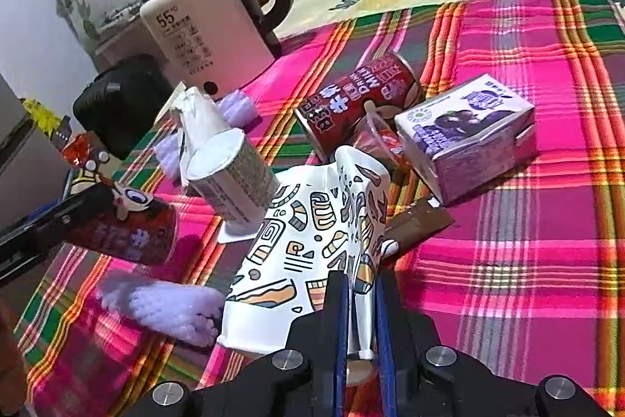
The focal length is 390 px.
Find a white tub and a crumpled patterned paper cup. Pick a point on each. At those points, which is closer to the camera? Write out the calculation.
White tub: pixel (232, 174), depth ≈ 23.2 cm
Crumpled patterned paper cup: pixel (301, 249), depth ≈ 14.1 cm
Comparison: 14.1 < 23.2
Closer: crumpled patterned paper cup
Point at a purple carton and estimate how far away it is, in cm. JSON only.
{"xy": [464, 142], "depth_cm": 19.6}
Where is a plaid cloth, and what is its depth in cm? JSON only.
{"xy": [552, 211], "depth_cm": 18.8}
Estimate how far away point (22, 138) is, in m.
0.57
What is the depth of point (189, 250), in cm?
28.1
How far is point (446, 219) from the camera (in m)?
0.21
